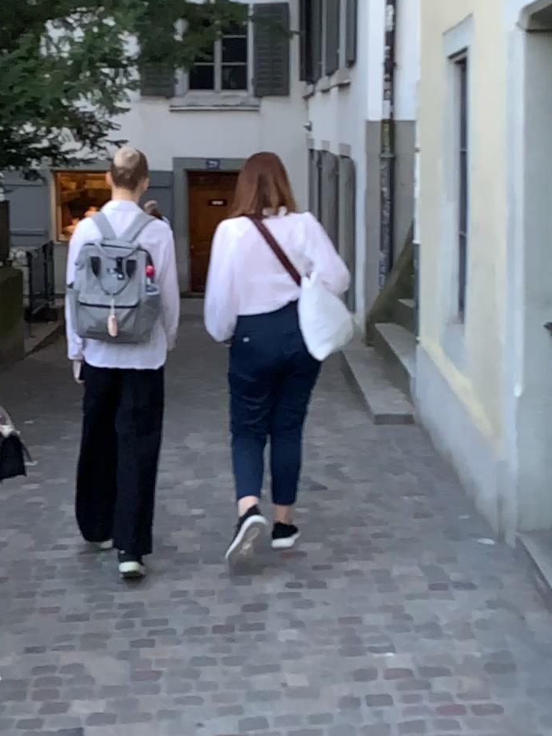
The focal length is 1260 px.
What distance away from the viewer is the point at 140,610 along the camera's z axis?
4.62 metres

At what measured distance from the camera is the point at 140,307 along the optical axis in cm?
492

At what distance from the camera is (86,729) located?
365 cm

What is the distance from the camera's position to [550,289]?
16.2 ft

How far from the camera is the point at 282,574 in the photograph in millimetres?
4974
